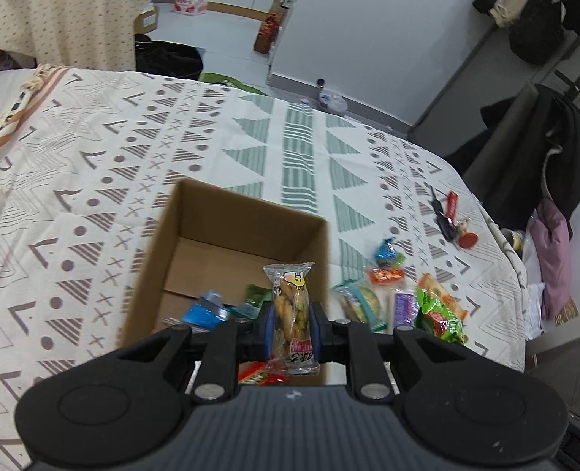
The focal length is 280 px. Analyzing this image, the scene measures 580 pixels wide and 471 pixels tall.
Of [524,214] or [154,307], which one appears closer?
[154,307]

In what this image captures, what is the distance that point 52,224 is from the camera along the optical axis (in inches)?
10.47

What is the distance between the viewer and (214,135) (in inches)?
17.22

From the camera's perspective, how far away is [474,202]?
1.828 feet

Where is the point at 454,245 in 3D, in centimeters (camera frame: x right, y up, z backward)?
(32.4, -1.9, -49.0)

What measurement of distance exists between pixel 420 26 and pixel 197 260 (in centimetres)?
153.1

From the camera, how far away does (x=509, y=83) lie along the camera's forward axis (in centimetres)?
86.1

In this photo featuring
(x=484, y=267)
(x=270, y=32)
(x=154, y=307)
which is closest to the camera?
(x=154, y=307)

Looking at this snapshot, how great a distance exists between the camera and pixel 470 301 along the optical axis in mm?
427

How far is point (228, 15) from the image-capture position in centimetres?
189.2

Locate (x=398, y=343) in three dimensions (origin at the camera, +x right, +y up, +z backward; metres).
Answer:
(0.037, -0.037, -0.086)

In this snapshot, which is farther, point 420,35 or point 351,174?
point 420,35

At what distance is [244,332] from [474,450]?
0.281ft

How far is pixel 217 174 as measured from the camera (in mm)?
396

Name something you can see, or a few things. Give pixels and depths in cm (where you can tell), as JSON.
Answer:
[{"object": "clear-wrapped snack", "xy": [290, 287]}, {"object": "open cardboard box", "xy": [234, 230], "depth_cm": 30.2}]

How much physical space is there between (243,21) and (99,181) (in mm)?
2319

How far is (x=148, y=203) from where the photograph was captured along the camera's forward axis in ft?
1.098

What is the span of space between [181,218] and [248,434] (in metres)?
0.275
